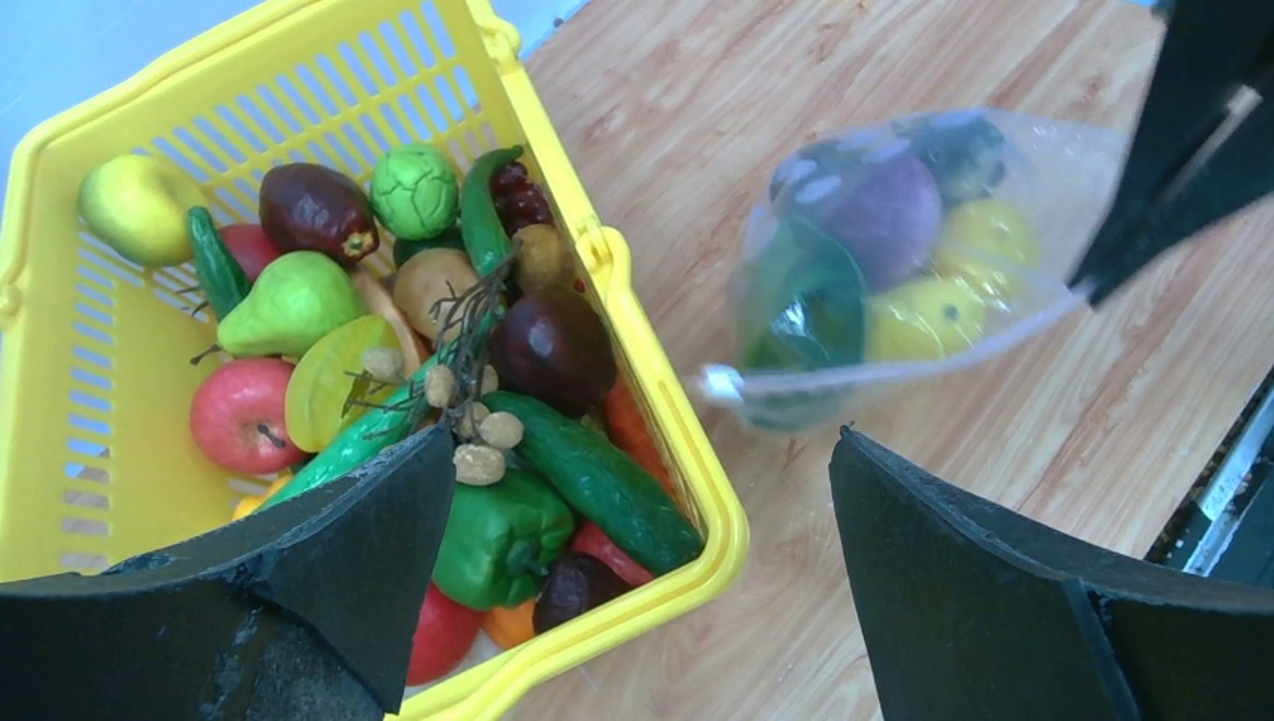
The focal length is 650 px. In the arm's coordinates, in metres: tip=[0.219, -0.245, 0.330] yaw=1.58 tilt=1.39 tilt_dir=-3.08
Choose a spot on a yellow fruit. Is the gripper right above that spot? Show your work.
Yellow fruit: at (325, 383)
Where the gripper would land: (700, 525)
Offset right in the image ≈ -0.235 m
Offset up in the image ≈ 0.115 m
Image right, in the arm's axes = (cos(yaw), sin(yaw)) = (cos(1.58), sin(1.58)) = (-0.009, 1.000)
Image up, in the arm's axes = (-sin(yaw), cos(yaw)) = (-1.000, -0.009)
Move = offset right × image right + offset up × image up = -0.235 × (-0.009, 1.000) + 0.115 × (-1.000, -0.009) = (-0.113, -0.236) m
Target = tip + move = (0.219, -0.245) + (-0.113, -0.236) = (0.106, -0.481) m
Length of the move = √((-0.113)² + (-0.236)²) = 0.262 m
Lined up (within 0.02 m)? 0.262 ≥ 0.02, so no
